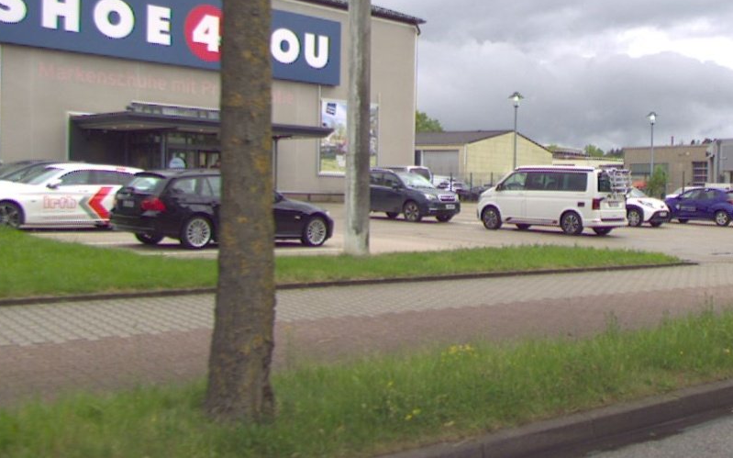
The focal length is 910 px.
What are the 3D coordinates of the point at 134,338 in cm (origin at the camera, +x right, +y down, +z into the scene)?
(-207, 95, 860)

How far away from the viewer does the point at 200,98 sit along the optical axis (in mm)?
43266

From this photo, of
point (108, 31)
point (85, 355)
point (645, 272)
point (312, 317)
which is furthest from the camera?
point (108, 31)

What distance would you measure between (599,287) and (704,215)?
945 inches

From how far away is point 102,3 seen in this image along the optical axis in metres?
39.7

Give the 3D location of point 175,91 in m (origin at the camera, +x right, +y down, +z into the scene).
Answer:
(-8.51, -6.03, 42.48)

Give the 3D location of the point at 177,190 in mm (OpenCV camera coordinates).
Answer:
(-3297, -668, 16672)

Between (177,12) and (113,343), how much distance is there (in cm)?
3573

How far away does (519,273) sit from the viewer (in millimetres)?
14412

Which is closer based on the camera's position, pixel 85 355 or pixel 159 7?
pixel 85 355

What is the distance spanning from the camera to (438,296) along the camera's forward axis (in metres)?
11.7

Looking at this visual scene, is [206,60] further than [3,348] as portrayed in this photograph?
Yes

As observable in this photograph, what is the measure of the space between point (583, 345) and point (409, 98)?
45.4 m

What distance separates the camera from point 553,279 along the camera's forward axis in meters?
13.8

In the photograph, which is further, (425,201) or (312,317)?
(425,201)

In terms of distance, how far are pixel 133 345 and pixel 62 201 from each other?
13008mm

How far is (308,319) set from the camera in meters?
9.71

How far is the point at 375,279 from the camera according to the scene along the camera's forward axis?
13.1 m

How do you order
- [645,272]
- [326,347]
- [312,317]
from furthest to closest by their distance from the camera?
[645,272], [312,317], [326,347]

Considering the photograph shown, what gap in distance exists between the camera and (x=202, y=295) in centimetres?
1126

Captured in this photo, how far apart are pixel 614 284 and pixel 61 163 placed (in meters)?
13.1

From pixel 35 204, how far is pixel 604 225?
1492cm

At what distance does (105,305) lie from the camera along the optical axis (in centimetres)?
1034
